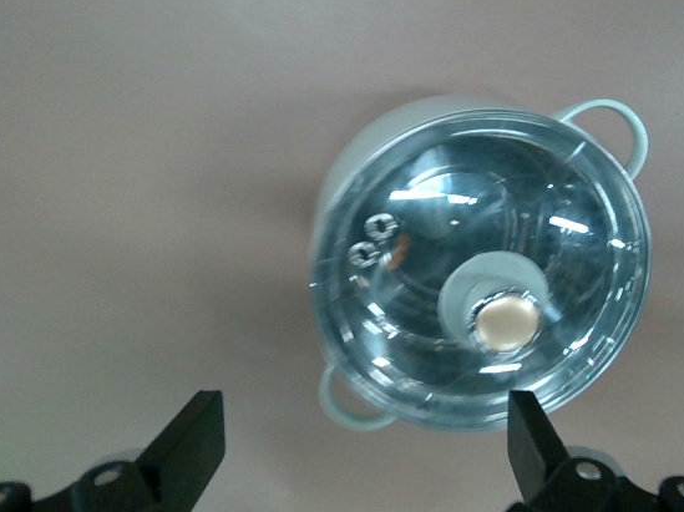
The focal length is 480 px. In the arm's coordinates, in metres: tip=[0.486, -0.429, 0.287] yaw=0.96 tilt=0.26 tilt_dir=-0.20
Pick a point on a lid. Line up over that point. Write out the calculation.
Lid: at (495, 257)
Where the gripper would land: (356, 246)
Error right in the image ~ 0.083 m
Error up in the image ~ -0.003 m
Image right, in the arm's axes = (cos(yaw), sin(yaw)) = (cos(0.96), sin(0.96)) = (0.574, 0.819)
Image up, in the arm's axes = (-sin(yaw), cos(yaw)) = (-0.819, 0.574)
Move = error right * image right + error up * image up = 0.083 * (0.574, 0.819) + (-0.003) * (-0.819, 0.574) = (0.050, 0.066) m
Goal = tip + move = (0.486, -0.429) + (0.050, 0.066) = (0.536, -0.363) m
Distance to move = sqrt(0.050**2 + 0.066**2) = 0.083 m
Lined up before the move (within 0.02 m)? 0.083 >= 0.02, so no
